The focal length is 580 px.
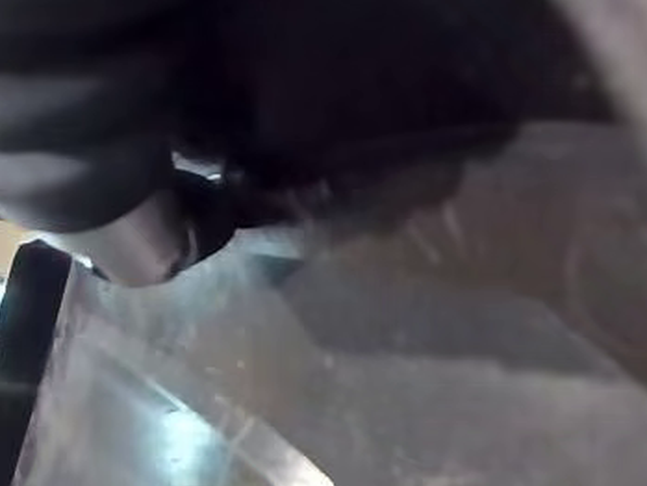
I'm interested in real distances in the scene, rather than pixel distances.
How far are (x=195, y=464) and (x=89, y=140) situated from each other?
3.44 inches

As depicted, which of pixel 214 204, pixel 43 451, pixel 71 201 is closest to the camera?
pixel 71 201

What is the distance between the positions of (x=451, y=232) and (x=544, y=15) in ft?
0.113

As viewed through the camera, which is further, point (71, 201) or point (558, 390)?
point (558, 390)

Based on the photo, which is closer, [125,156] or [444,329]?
[125,156]

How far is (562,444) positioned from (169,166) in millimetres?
66

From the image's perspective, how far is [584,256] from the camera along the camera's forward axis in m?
0.087

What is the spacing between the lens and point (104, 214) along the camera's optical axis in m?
0.072

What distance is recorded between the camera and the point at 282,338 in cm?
11.0

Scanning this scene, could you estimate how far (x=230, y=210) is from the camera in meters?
0.116

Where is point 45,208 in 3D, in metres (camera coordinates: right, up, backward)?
(-0.031, 0.004, -0.064)

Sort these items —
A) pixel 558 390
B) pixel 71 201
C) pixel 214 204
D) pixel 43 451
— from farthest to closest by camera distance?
1. pixel 43 451
2. pixel 214 204
3. pixel 558 390
4. pixel 71 201

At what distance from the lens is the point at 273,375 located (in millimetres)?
111

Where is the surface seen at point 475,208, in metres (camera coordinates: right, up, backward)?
(0.023, 0.005, -0.093)

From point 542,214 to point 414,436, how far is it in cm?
3.9

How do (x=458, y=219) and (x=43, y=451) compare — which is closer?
(x=458, y=219)

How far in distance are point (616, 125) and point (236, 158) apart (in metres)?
0.068

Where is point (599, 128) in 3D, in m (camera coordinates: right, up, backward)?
(0.040, 0.017, -0.089)

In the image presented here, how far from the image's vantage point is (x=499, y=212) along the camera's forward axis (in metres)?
0.091

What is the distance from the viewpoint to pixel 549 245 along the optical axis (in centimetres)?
8.8

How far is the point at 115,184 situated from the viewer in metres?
0.070

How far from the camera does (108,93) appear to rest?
62 millimetres

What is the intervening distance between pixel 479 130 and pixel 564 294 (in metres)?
0.028
